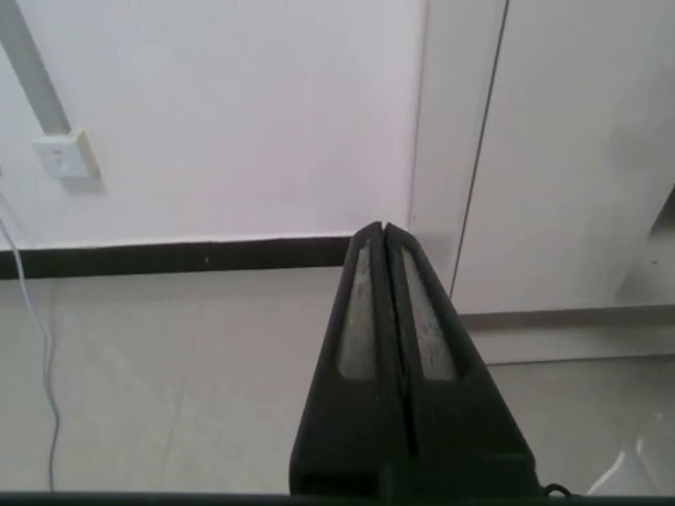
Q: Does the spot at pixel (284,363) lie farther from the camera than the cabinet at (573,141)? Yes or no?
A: yes
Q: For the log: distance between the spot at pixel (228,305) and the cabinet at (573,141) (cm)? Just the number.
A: 51.5
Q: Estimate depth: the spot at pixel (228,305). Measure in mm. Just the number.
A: 702
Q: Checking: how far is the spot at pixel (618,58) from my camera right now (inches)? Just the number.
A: 14.0
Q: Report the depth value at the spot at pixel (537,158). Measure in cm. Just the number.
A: 41.1
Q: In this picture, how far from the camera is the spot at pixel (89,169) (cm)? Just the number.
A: 62.3
